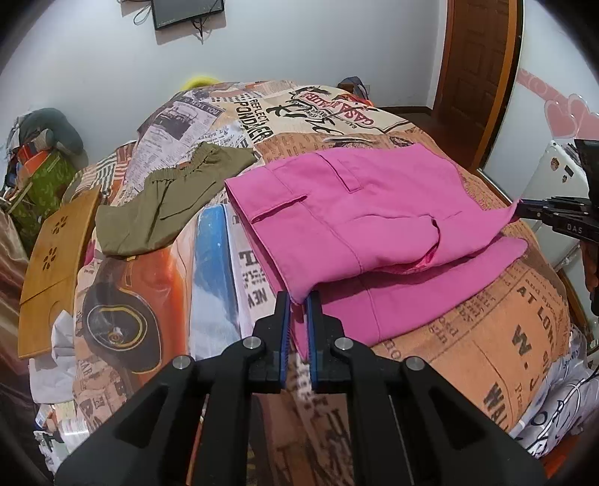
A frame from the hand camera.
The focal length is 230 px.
How much distance separates the camera from the surface at 153,180?
387 mm.
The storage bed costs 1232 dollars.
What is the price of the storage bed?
1232 dollars
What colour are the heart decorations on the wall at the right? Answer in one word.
Pink
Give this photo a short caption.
Robot gripper handling folded clothes
The olive shorts near 168,197 — depth?
368 mm.
Looking at this photo, would you say the surface at 176,347 is nearer to the camera than the surface at 234,167?
Yes.
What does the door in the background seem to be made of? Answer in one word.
Wood
how far away is the pink pants near 359,209 from the camera in this shot
171 mm.
